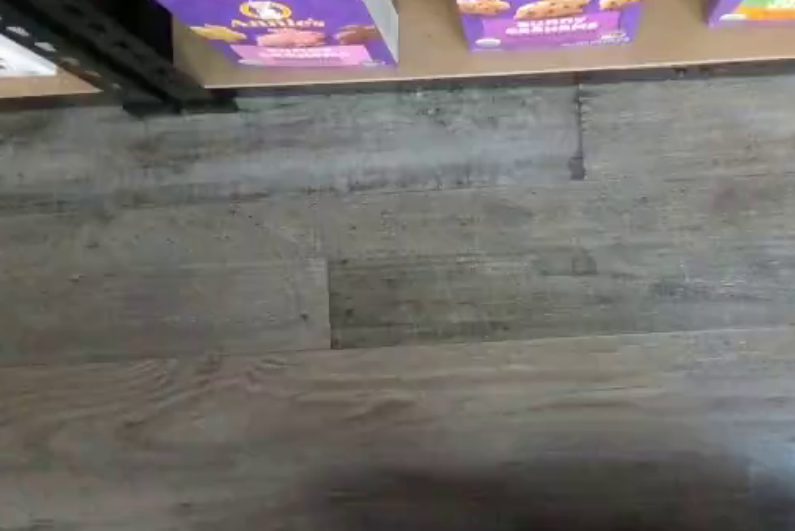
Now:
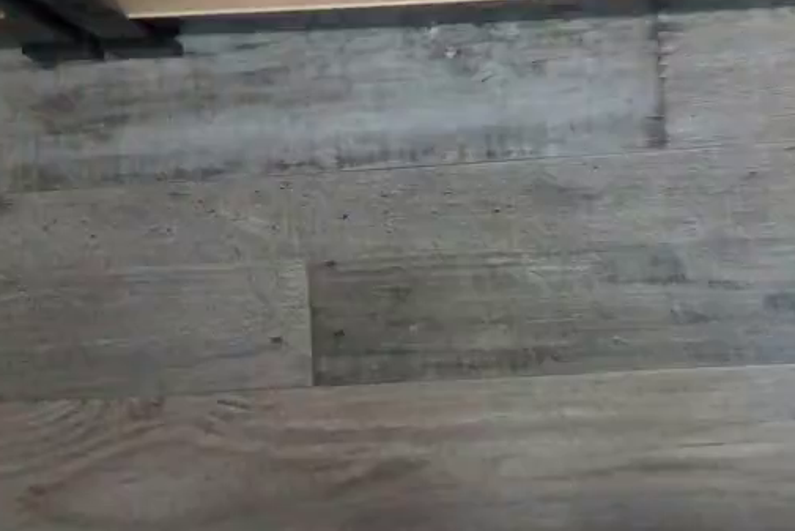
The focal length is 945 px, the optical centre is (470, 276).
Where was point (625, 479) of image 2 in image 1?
[553, 415]
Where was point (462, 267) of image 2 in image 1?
[438, 263]
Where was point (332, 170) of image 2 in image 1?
[346, 194]
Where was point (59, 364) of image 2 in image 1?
[146, 334]
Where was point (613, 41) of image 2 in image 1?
[546, 103]
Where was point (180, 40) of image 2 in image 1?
[236, 100]
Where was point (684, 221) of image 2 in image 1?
[596, 231]
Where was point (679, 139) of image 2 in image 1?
[593, 173]
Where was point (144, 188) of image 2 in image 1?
[209, 206]
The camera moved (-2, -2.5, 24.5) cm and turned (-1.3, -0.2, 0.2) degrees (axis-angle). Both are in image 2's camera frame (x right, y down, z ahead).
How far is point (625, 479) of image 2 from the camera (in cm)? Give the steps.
Same point in image 1: (553, 415)
Lens distortion: small
Without the rotation = (553, 415) rotated by (1.3, 0.2, -0.2) degrees = (557, 393)
Parallax in y = 393 - 479 = -86 px
Pixels from centre = 393 - 276 = 117 px
Depth = (focal length × move down - pixels from centre × move ahead) / parallax = (945 × (-2.5) - 117 × 24.5) / (-86) = (-2362.5 - 2866.5) / (-86) = -5229 / (-86) = 60.8 cm
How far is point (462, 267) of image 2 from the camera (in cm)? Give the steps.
Same point in image 1: (438, 263)
Lens distortion: small
Without the rotation = (438, 263) rotated by (1.3, 0.2, -0.2) degrees = (441, 242)
Parallax in y = 242 - 267 = -25 px
Pixels from centre = 242 - 276 = -34 px
Depth = (focal length × move down - pixels from centre × move ahead) / parallax = (945 × (-2.5) - (-34) × 24.5) / (-25) = (-2362.5 - (-833)) / (-25) = -1529.5 / (-25) = 61.2 cm
